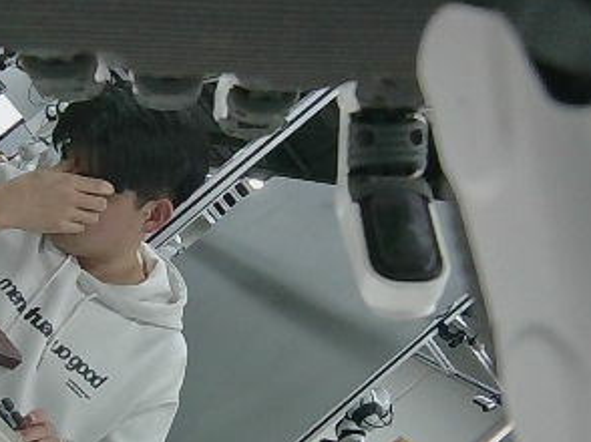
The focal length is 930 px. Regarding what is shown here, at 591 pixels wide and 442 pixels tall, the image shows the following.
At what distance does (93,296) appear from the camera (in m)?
1.341

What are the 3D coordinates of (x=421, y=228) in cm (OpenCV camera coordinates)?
(2.1, 0.1, 16.4)

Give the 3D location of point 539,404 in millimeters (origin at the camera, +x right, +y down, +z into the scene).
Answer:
(20, 15, 78)

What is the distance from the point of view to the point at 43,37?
9.1cm

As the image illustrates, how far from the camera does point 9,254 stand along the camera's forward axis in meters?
1.297

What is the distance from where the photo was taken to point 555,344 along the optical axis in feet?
0.250

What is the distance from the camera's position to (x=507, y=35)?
0.078 metres

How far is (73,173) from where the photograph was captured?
1247 mm

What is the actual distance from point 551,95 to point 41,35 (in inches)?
1.87

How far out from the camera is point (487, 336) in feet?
0.289

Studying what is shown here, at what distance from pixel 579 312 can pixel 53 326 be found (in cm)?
128.9

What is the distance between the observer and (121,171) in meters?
1.241

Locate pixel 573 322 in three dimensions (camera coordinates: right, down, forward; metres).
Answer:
(0.021, 0.008, 0.075)

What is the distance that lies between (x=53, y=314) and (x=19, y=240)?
0.119 metres

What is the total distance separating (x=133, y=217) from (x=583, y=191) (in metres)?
1.242

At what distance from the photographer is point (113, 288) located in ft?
4.456
